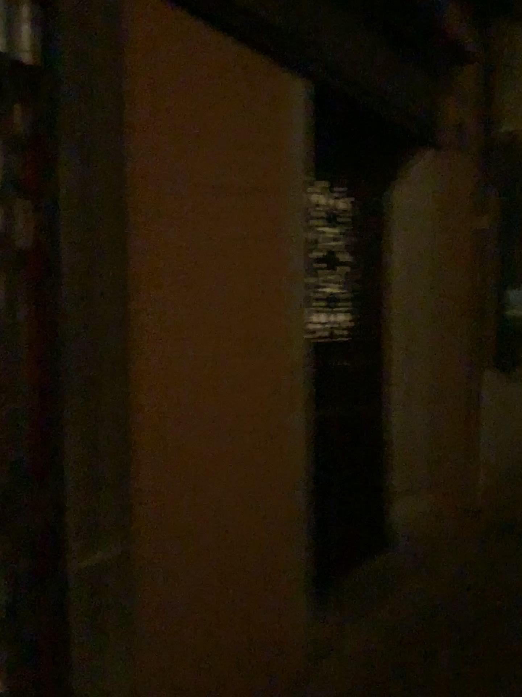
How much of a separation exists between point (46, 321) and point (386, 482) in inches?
79.9

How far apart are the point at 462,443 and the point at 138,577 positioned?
205 cm

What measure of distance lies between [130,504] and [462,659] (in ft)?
5.05

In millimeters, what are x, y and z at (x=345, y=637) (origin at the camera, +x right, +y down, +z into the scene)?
(323, 1120, 2199)

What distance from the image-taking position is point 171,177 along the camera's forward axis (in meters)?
1.47

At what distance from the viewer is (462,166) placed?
117 inches

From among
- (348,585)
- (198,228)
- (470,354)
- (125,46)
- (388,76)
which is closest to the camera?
(125,46)

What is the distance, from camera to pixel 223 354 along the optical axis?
1634 mm

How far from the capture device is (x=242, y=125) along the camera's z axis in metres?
1.67

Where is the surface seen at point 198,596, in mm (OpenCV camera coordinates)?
(-167, 692, 1576)

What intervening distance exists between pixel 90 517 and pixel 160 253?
2.14 ft

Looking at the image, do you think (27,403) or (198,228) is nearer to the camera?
(27,403)

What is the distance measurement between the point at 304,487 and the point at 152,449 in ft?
2.33

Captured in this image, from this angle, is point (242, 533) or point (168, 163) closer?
point (168, 163)

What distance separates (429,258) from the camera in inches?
112

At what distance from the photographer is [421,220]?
2.84m

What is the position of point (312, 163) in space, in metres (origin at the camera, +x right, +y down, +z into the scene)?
(0.18, -0.62, 2.02)

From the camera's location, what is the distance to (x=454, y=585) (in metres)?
2.66

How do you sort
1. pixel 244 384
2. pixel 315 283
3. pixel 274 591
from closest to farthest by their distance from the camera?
pixel 244 384 → pixel 274 591 → pixel 315 283

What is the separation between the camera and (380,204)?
2.75 meters

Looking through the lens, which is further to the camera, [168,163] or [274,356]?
[274,356]

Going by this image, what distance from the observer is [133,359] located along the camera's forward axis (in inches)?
54.1

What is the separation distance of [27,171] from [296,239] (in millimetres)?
902
